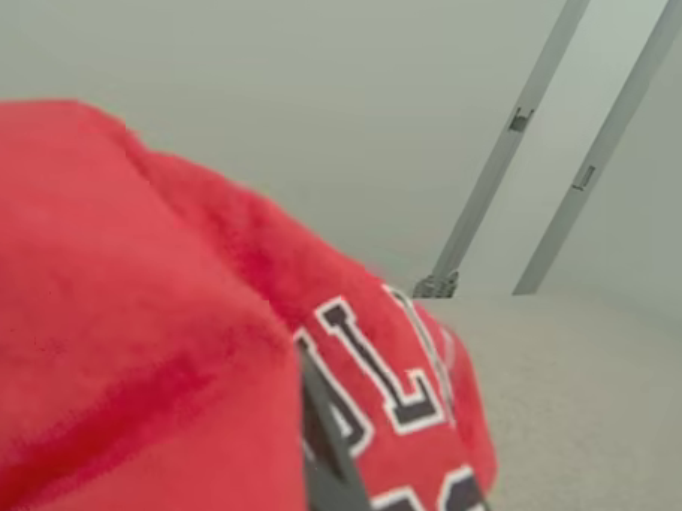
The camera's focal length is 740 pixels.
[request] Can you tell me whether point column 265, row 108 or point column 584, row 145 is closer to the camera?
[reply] point column 265, row 108
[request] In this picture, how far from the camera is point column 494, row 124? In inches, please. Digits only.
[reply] 42.9
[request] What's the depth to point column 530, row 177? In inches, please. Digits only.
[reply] 46.4
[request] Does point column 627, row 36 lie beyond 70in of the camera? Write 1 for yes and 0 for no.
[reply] 0
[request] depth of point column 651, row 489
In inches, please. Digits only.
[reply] 16.4
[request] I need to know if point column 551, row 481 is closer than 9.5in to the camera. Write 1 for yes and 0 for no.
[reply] 0
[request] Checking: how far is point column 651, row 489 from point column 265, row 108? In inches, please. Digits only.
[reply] 19.9
